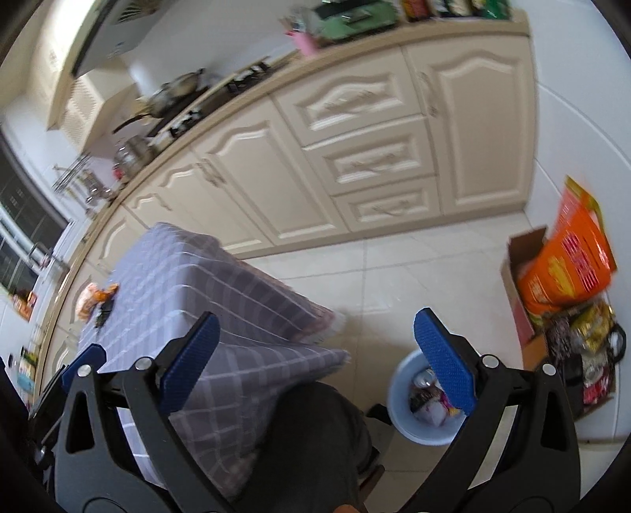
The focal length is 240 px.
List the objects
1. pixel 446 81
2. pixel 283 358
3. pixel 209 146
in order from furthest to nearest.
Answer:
pixel 209 146 → pixel 446 81 → pixel 283 358

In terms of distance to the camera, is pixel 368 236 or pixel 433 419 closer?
pixel 433 419

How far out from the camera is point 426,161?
719mm

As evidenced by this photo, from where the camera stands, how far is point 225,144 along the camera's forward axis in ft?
2.564

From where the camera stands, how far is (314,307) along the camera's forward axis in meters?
0.466

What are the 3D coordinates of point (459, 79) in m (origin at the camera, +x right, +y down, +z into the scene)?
(0.392, -0.451, 0.470)

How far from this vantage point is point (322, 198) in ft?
3.067

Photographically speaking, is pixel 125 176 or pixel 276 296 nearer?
pixel 276 296

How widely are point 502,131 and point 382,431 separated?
1.034 metres

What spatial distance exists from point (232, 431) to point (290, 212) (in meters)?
0.892

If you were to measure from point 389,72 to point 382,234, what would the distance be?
68.4 cm

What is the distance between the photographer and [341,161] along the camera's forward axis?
2.575ft

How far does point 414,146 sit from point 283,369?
71.2 cm

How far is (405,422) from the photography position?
0.447 metres

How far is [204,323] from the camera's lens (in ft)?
0.317

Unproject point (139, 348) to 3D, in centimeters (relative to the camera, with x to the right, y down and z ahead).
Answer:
(-22.5, 13.3, 22.5)

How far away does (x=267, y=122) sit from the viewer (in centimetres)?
70.0
